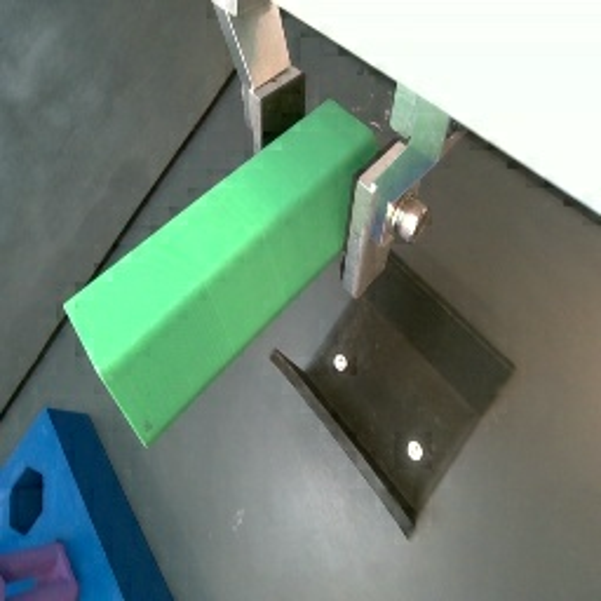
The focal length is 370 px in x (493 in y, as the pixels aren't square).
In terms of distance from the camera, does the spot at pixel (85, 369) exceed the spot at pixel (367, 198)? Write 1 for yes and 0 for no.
1

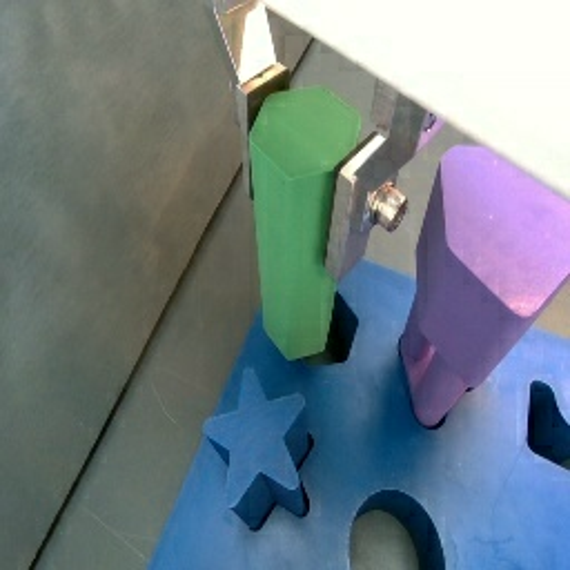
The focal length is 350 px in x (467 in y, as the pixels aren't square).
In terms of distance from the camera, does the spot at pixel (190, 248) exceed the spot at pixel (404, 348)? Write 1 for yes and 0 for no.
1

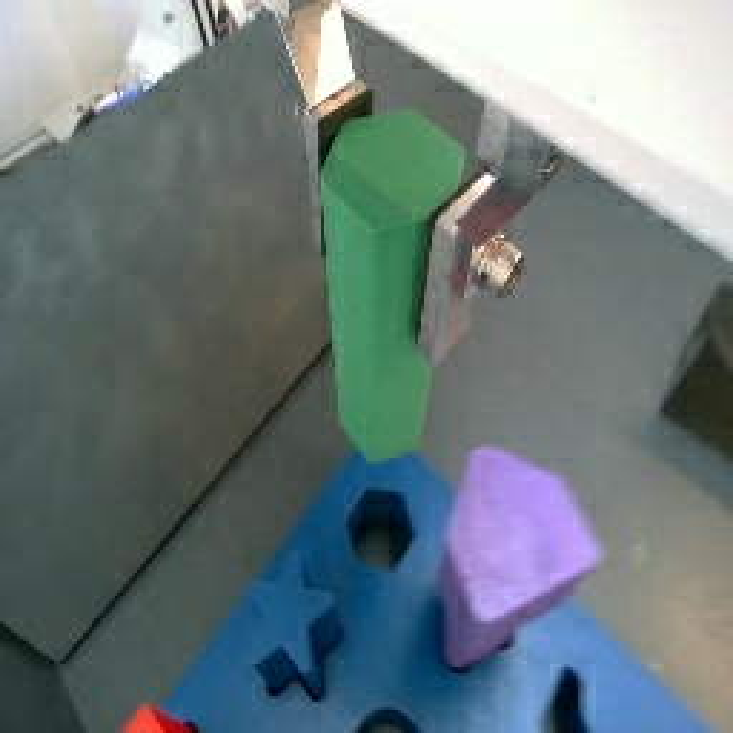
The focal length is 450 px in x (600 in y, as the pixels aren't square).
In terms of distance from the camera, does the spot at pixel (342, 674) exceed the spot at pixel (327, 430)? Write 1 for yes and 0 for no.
0

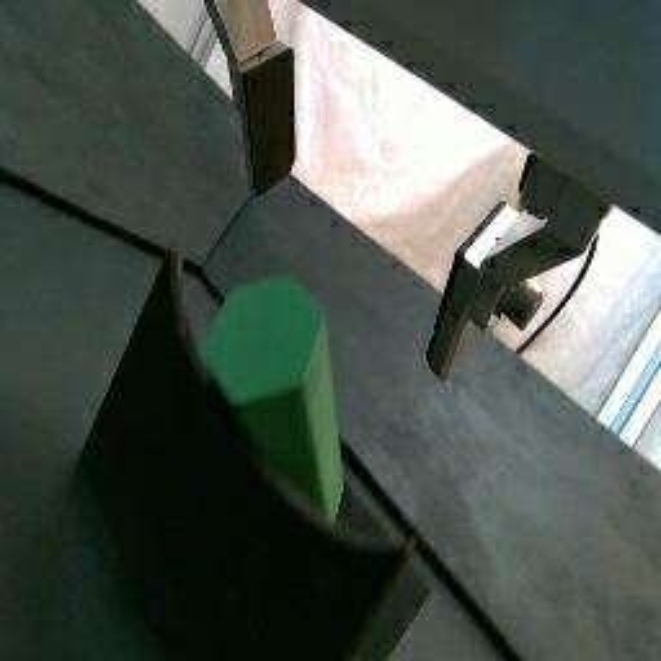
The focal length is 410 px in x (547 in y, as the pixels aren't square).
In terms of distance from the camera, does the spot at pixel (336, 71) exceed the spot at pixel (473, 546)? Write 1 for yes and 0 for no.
1

